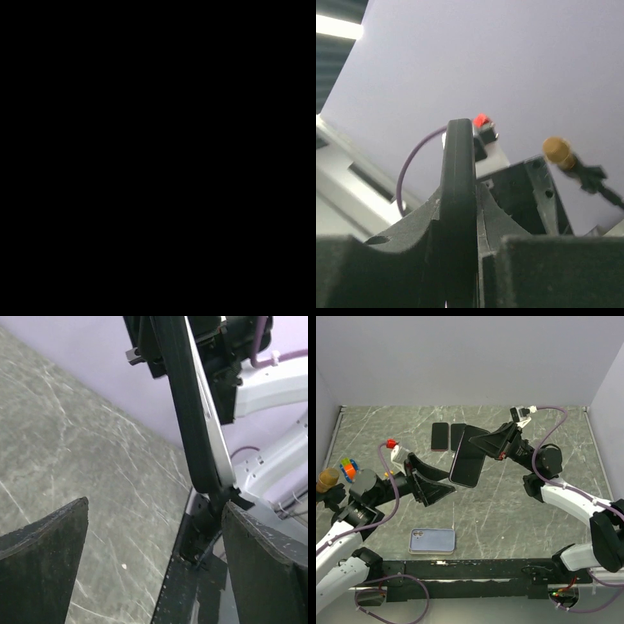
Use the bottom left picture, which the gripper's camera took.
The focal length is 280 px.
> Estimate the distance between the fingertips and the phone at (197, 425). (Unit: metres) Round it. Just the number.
0.05
